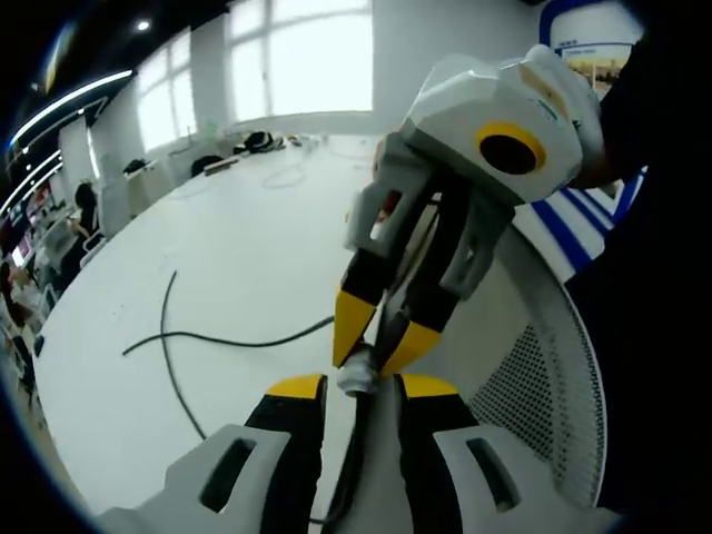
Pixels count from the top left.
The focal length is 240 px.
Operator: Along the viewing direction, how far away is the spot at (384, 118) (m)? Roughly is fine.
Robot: roughly 1.84 m
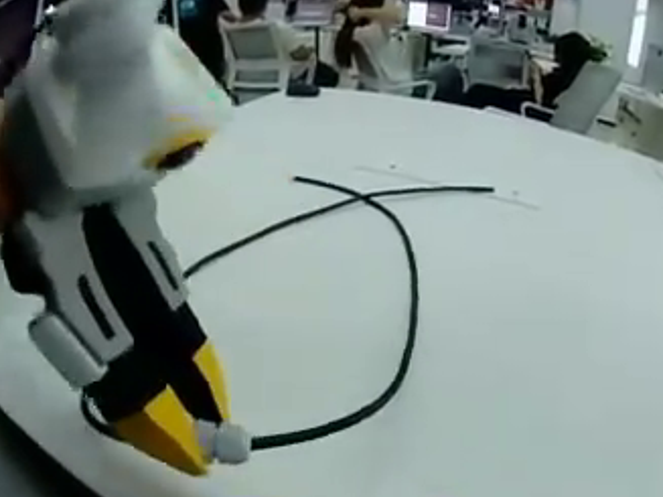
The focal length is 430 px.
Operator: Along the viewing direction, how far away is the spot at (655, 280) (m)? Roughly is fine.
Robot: roughly 0.42 m
